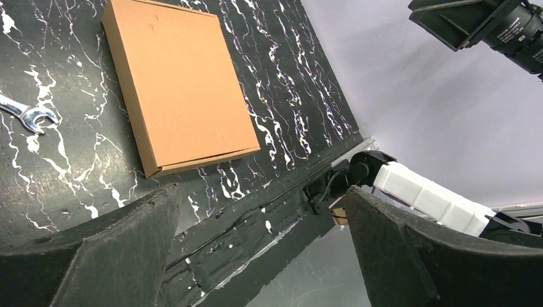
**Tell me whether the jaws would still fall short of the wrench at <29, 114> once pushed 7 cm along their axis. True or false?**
true

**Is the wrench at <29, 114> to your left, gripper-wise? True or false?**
true

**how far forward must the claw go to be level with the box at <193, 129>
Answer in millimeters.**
The box at <193, 129>: 208 mm.

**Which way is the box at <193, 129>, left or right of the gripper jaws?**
Left!

